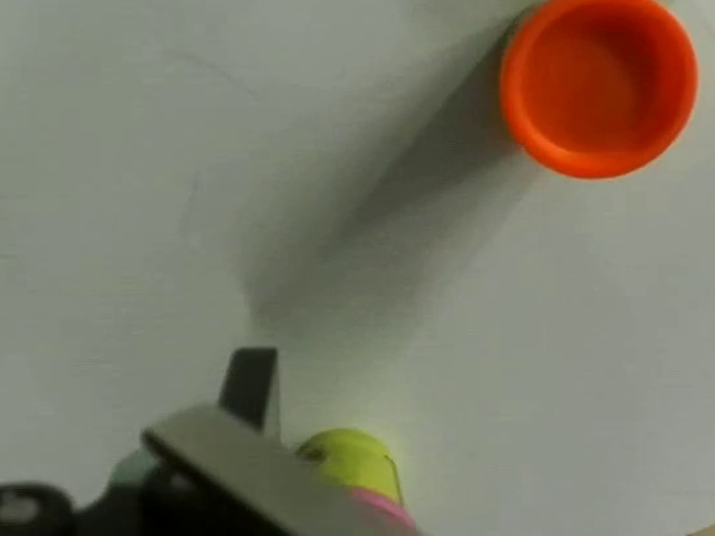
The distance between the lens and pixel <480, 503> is 0.352 metres.
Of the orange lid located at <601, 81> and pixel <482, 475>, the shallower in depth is the orange lid located at <601, 81>.
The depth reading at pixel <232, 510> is 0.101 metres.
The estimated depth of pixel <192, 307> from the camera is 0.329 metres.
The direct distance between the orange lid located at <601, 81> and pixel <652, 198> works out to 0.071 metres.
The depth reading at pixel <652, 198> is 0.316 metres.
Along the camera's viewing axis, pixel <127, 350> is 0.334 metres out.
